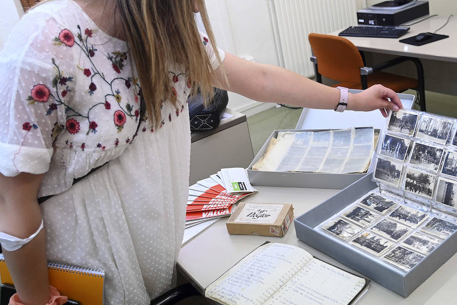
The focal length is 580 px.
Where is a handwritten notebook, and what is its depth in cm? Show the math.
Location: (287, 294)
Endpoints: (208, 286), (352, 301)
Size in the image = sqrt((352 - 208)^2 + (301 - 286)^2) = 145 px
True size ≈ 28.5 cm
Depth = focal length * true size / size in the image = 580 * 28.5 / 145 = 114.0 cm
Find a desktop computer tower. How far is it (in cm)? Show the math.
Location: (393, 14)
Endpoints: (358, 19), (428, 9)
Size in the image = sqrt((428 - 358)^2 + (19 - 9)^2) = 71 px
True size ≈ 39.4 cm
Depth = focal length * true size / size in the image = 580 * 39.4 / 71 = 321.9 cm
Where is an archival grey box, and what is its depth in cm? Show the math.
Location: (369, 261)
Endpoints: (294, 224), (450, 257)
Size in the image = sqrt((450 - 294)^2 + (257 - 224)^2) = 159 px
True size ≈ 32.3 cm
Depth = focal length * true size / size in the image = 580 * 32.3 / 159 = 117.8 cm
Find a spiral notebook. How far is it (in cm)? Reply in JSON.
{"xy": [72, 287], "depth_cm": 113.3}
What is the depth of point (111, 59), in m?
1.068
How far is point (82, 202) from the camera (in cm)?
111.4
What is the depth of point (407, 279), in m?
1.081
